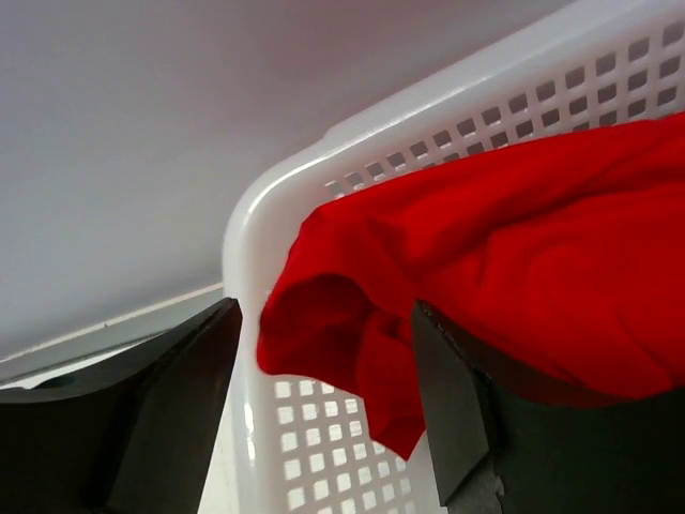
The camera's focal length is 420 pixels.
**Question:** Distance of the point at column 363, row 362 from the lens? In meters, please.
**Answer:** 0.189m

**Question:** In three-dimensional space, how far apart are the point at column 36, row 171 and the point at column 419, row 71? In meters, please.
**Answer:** 0.172m

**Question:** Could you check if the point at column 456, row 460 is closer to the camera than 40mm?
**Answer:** no

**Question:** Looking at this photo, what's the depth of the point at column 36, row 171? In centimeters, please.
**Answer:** 18.6cm

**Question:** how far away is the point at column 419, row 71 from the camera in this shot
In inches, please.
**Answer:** 6.5in

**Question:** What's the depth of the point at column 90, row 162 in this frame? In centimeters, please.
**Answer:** 18.5cm

